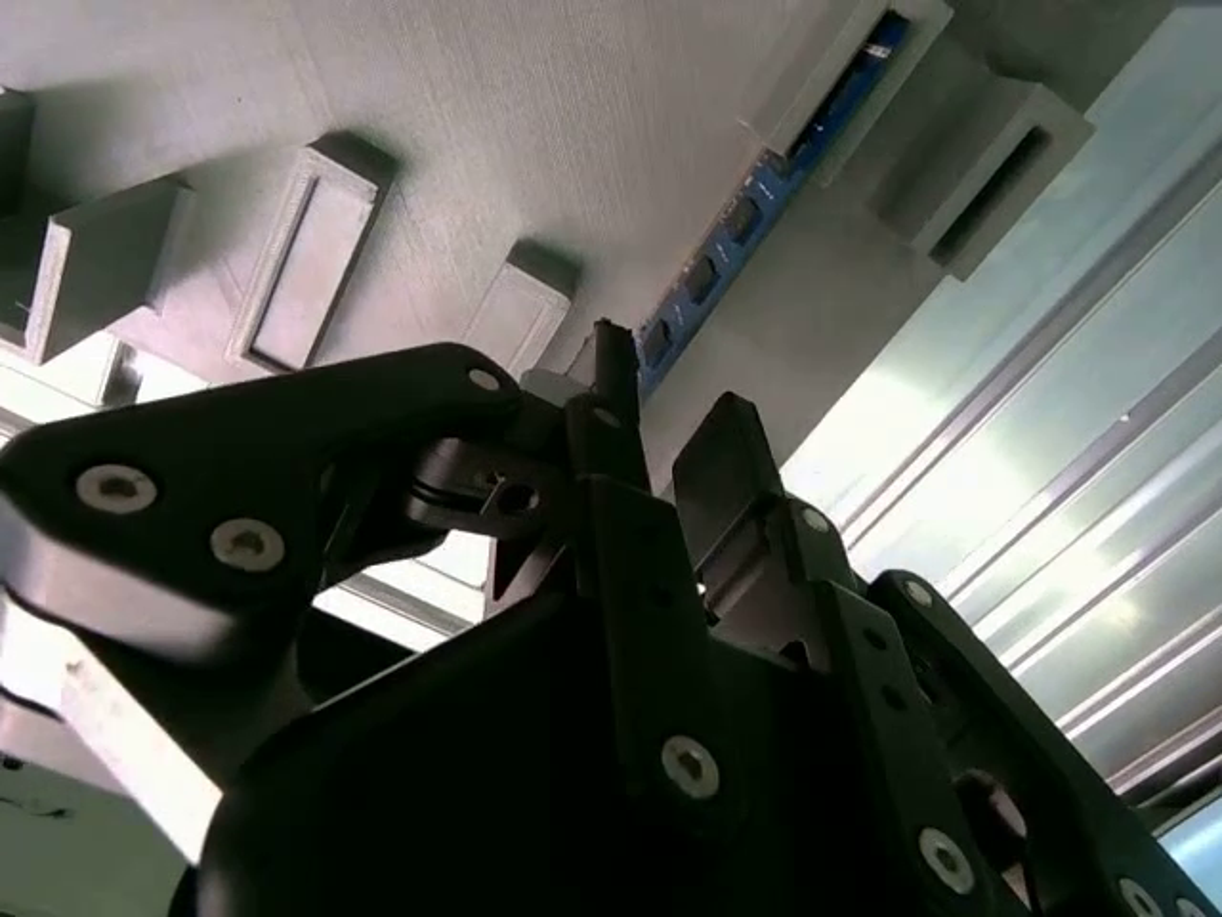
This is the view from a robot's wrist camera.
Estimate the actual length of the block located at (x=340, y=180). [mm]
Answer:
59 mm.
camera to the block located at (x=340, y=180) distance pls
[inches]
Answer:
6.2 in.
